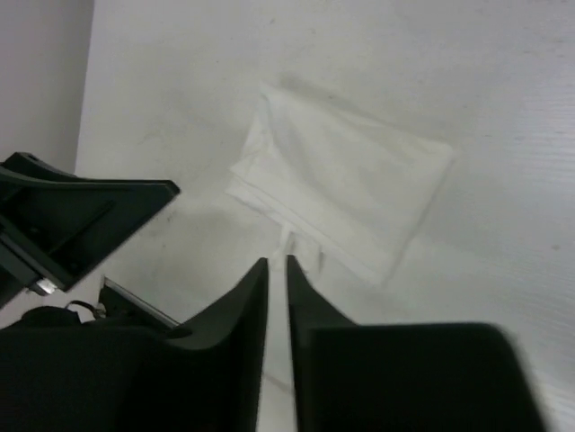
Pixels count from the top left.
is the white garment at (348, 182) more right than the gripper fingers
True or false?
True

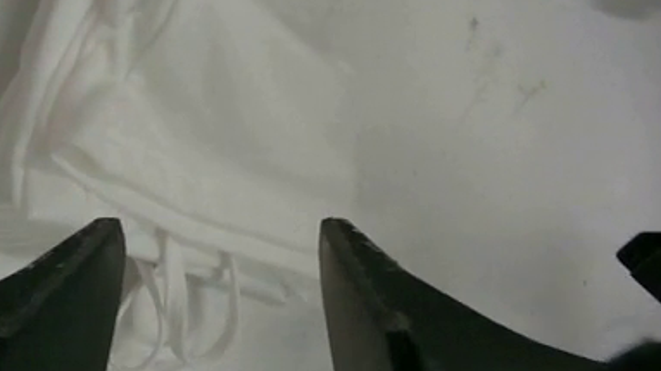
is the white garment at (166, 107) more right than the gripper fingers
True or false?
False

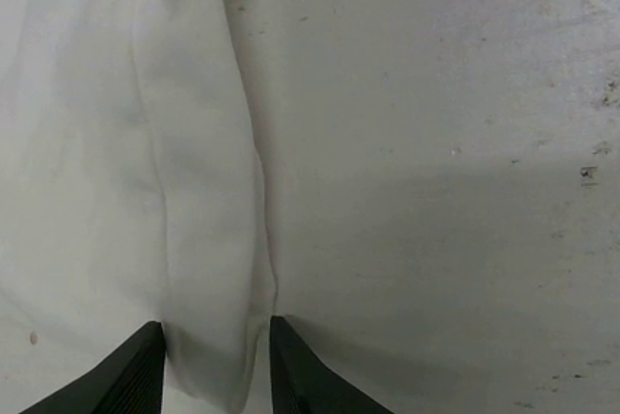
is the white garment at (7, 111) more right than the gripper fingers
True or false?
False

